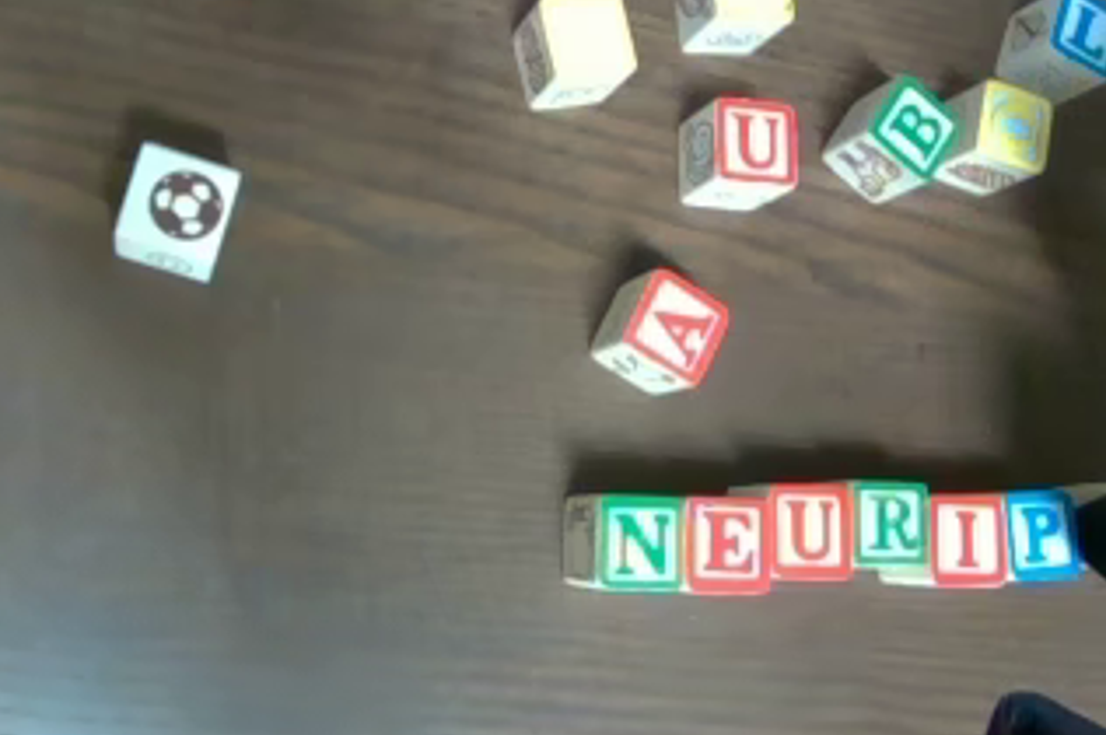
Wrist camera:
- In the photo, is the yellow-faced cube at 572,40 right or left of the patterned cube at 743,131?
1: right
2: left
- 2
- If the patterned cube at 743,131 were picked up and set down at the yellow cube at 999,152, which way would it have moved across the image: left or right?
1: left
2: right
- 2
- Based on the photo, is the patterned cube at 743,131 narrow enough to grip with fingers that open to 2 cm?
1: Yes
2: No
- 2
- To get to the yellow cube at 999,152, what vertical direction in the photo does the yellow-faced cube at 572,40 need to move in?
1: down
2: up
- 1
